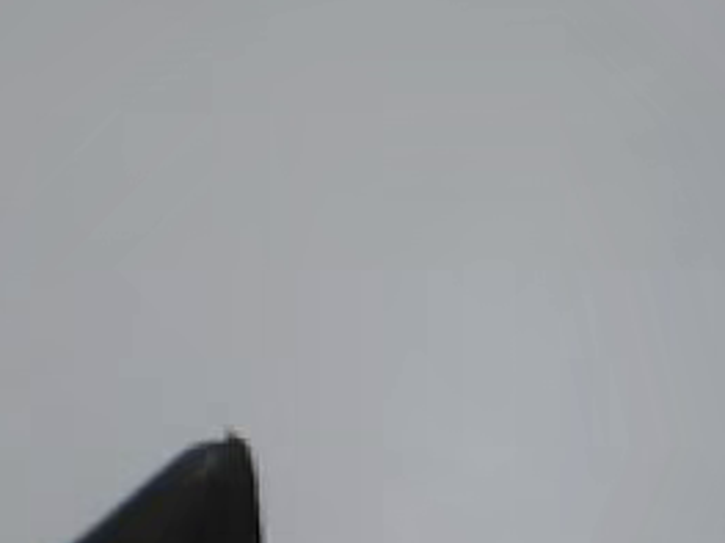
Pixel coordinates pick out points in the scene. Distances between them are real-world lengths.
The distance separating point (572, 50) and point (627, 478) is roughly 0.13 meters.
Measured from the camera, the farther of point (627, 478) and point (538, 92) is point (538, 92).
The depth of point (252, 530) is 0.12 meters.
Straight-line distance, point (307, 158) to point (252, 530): 0.26 meters.
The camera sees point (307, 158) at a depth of 0.38 meters.
